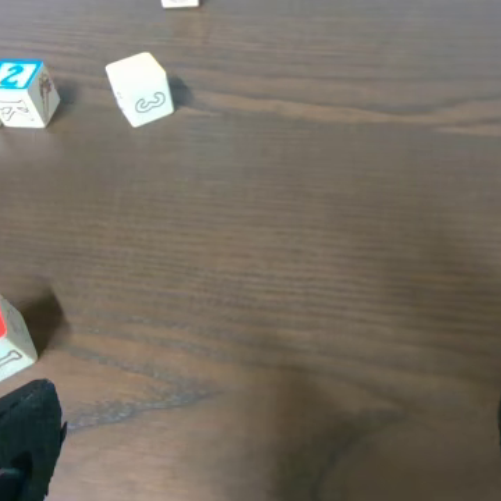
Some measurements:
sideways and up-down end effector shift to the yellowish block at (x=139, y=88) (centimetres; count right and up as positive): [-8, +5]
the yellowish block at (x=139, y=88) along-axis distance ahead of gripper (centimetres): 22
